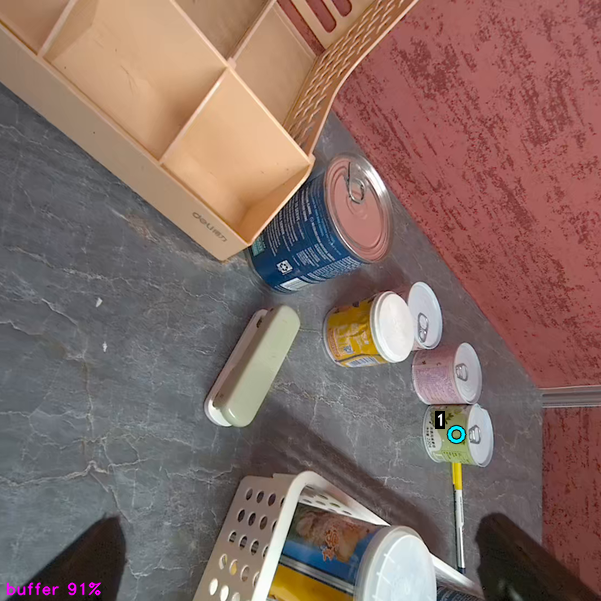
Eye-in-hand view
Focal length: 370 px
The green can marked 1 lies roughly 43.1 cm from the fingertips.
